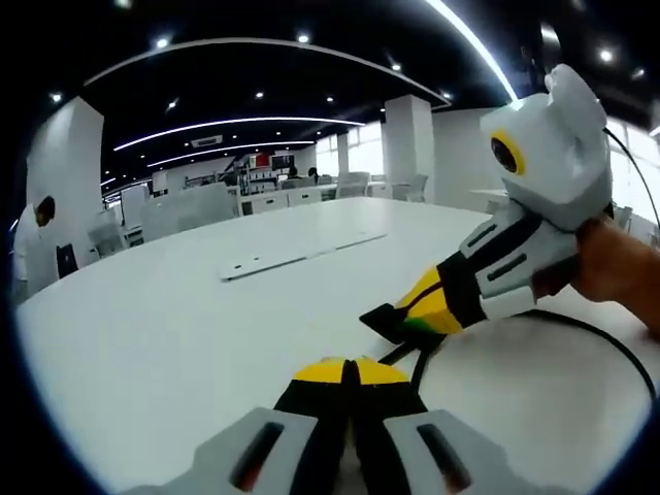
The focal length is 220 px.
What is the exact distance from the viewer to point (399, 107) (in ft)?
12.738

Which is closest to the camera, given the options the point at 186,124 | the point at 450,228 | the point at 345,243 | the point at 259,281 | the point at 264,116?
the point at 259,281

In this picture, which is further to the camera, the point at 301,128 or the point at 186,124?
the point at 301,128

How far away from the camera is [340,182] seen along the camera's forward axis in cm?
255.0

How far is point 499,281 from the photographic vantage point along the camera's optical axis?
0.102 metres

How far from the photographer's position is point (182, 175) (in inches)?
210.28

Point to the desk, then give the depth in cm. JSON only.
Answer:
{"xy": [186, 309], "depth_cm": 19.9}

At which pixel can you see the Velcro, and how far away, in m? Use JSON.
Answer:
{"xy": [390, 322], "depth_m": 0.174}

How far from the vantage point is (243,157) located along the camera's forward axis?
613.5 cm

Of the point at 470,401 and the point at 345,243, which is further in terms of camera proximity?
the point at 345,243

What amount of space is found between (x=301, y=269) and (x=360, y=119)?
6.844m

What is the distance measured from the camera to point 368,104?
15.244 ft

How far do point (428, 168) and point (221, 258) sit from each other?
4.808 m

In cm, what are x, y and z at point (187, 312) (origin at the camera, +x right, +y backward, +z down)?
(-18.3, -19.4, 6.8)

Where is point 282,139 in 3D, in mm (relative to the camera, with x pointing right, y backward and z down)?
(-2085, -6145, -3693)

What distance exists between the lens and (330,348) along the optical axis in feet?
0.501

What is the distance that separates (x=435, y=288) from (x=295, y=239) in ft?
1.097

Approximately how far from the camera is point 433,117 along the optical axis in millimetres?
4842

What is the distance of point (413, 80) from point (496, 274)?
179.27 inches
